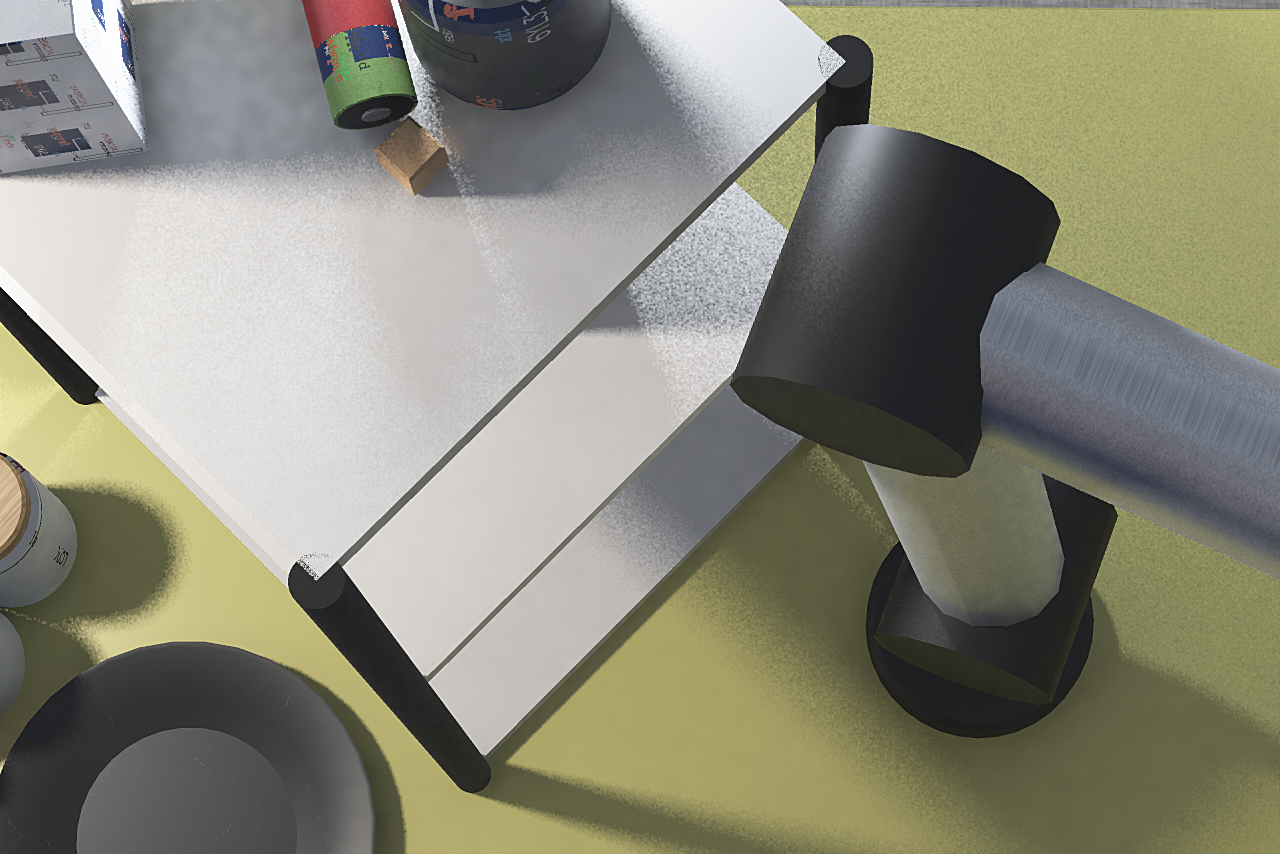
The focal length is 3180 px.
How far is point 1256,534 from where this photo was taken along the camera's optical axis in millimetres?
1179

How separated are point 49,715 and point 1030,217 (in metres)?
0.801

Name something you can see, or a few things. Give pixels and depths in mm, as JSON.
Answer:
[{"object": "block", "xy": [411, 155], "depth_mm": 1196}]

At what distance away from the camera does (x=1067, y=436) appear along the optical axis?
3.850 feet

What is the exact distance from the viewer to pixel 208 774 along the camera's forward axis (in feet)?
5.847

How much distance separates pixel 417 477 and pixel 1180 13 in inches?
32.50

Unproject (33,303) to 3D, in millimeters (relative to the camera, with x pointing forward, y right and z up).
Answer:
(1524, -291, 59)

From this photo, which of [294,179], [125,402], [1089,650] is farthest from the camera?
[1089,650]

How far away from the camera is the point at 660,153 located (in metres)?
1.212

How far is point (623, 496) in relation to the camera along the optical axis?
5.898ft

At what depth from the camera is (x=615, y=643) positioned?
1793 millimetres

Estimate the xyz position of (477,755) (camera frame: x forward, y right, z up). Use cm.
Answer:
(169.9, -8.7, -17.5)

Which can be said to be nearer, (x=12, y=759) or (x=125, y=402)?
(x=125, y=402)

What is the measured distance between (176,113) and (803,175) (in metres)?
0.683

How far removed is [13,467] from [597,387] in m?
0.378

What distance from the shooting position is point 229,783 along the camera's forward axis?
70.10 inches

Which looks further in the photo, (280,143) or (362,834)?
(362,834)

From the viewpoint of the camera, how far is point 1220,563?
1.788 meters
